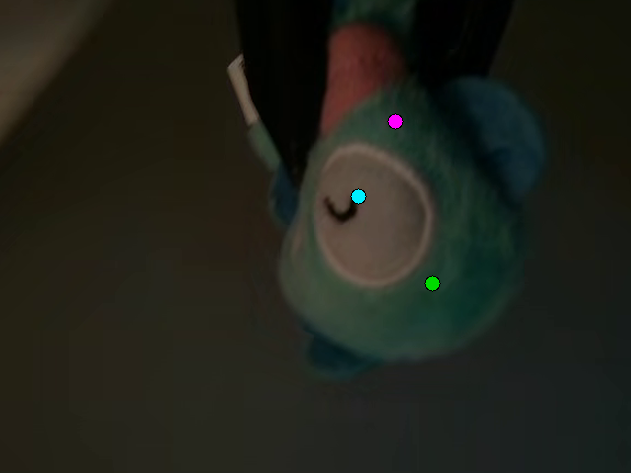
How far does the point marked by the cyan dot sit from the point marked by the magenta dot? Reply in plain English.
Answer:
It's about 1.2 centimeters.
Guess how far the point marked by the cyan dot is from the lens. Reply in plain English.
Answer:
Maybe 6.4 centimeters.
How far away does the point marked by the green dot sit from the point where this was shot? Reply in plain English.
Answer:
About 6.1 centimeters.
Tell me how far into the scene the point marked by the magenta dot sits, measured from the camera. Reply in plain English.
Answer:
Its depth is about 6.1 centimeters.
